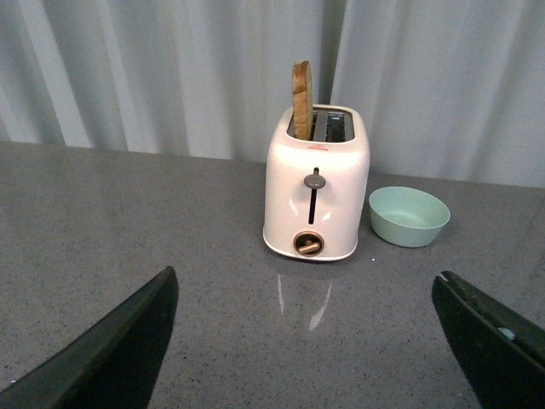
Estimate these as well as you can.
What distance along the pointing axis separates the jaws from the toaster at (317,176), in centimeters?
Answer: 26.0 cm
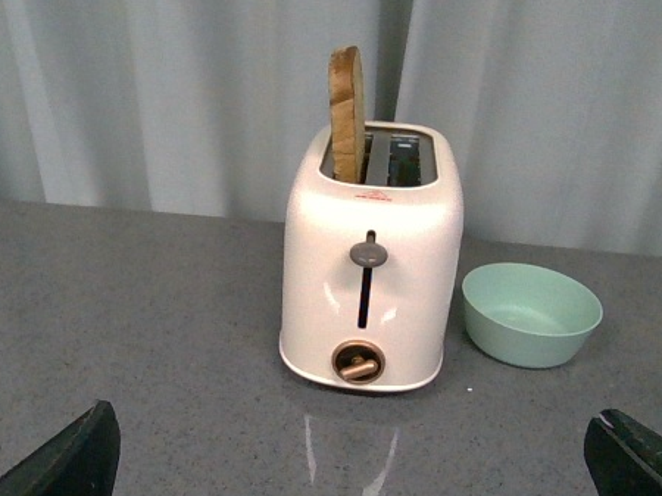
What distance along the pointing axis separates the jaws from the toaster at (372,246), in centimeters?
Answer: 25.9 cm
